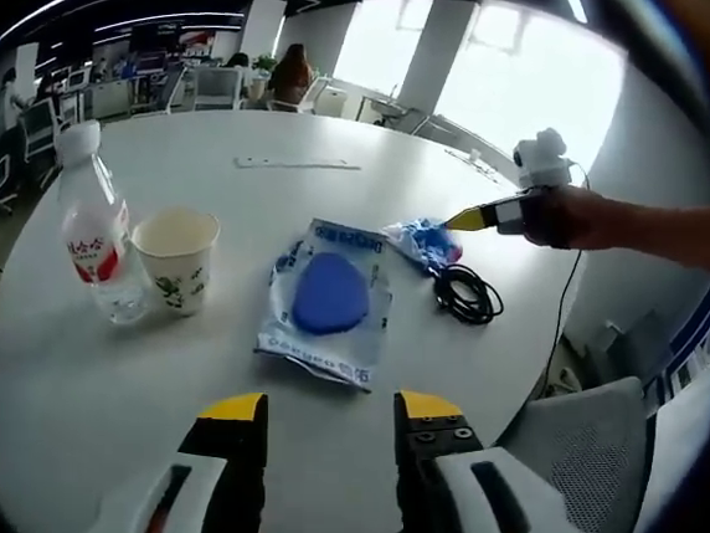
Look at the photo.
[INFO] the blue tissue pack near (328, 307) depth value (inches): 10.0
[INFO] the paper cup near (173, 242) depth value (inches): 7.7
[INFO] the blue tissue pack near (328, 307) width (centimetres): 12.1
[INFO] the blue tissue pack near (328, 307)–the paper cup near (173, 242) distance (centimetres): 15.7
